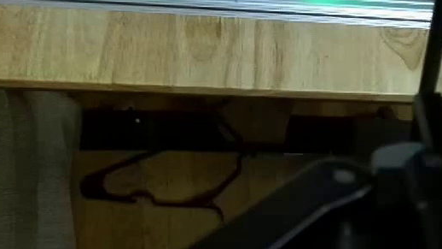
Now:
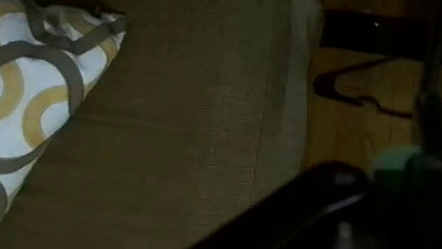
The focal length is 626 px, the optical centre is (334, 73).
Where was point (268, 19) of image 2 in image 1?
[4, 145]
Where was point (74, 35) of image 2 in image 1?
out of view
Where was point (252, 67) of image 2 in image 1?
out of view
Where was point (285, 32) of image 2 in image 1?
[28, 154]
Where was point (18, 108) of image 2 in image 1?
out of view
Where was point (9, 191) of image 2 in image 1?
out of view
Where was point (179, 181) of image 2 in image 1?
out of view
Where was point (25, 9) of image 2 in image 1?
out of view
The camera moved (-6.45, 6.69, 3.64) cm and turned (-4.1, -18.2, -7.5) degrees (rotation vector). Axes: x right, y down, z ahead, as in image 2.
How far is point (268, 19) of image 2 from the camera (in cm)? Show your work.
In image 1: (4, 145)
Lens distortion: small
Without the rotation = (4, 145) rotated by (4.1, 18.2, 7.5) degrees = (226, 68)
Disparity in y = 68 - 19 = 49 px
Pixels from centre = 68 - 73 = -5 px
Depth = (focal length * move down - pixels from centre * move ahead) / disparity = (626 * 6.69 - (-5) * 3.64) / 49 = (4187.94 - (-18.2)) / 49 = 4206.14 / 49 = 85.8 cm
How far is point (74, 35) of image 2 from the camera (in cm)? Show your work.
In image 1: out of view, so can't triangulate
Estimated depth ≈ 80.8 cm
